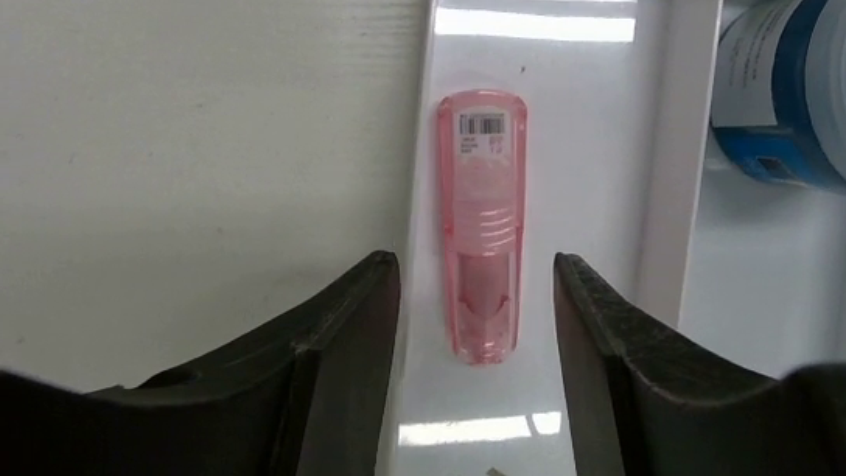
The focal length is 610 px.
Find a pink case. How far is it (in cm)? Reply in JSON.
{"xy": [482, 224], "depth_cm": 18.2}
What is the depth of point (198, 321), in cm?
18.5
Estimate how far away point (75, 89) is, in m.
0.174
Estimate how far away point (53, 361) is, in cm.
17.9
